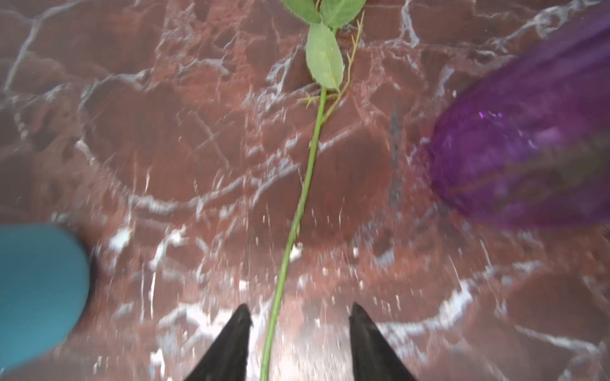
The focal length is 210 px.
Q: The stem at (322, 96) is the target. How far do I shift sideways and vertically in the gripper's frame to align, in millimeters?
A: right: 26 / up: 73
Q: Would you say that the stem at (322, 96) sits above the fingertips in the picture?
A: yes
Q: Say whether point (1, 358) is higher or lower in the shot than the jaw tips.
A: lower
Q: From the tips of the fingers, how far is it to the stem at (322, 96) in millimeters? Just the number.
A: 165
